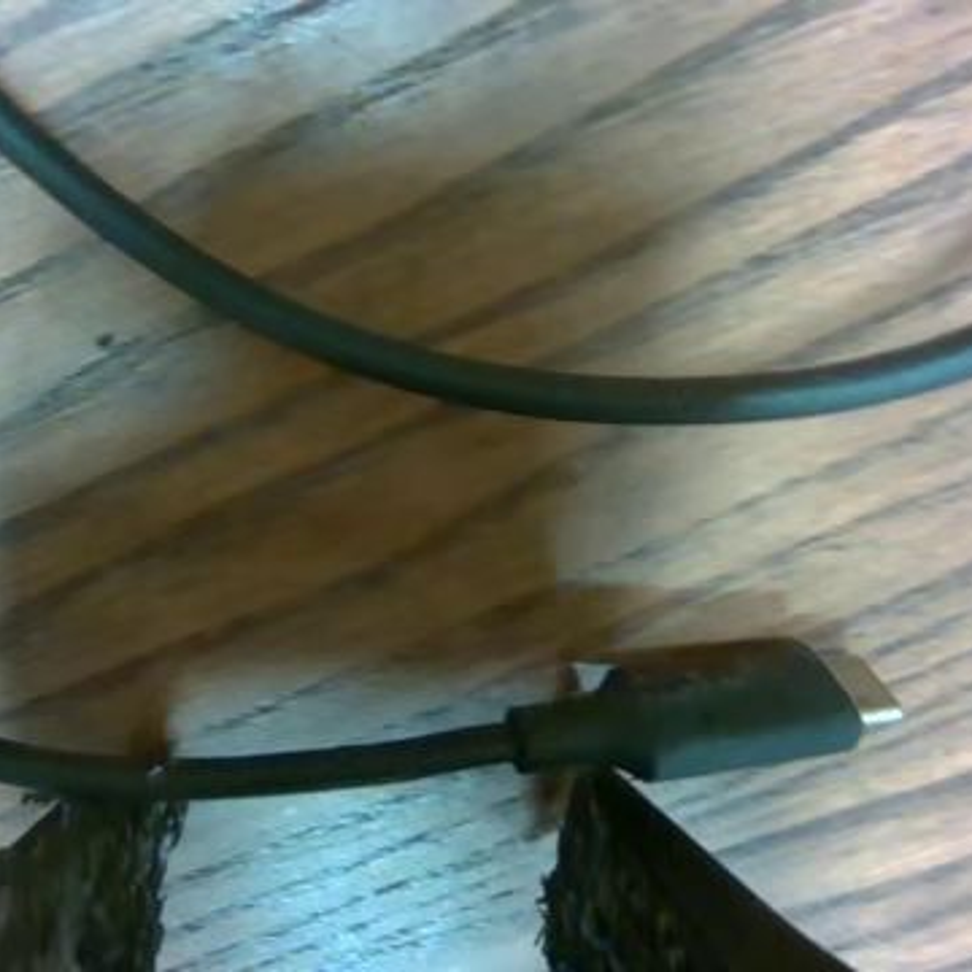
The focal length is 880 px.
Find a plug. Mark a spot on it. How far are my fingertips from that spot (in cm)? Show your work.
Where the fingertips would meet: pixel (373, 803), depth ~ 9.5 cm
Plug: pixel (746, 703), depth ~ 8.9 cm
Forward = object depth - fingertip depth = 8.9 - 9.5 = -0.6 cm
Right of the fingertips ~ 3.8 cm
Down from the fingertips ~ -1.2 cm
Distance = sqrt(forward**2 + right**2 + down**2) = sqrt((-0.6)**2 + 3.8**2 + (-1.2)**2) = 4.0 cm
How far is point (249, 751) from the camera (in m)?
0.096
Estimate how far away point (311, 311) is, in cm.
8.3
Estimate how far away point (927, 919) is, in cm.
10.8
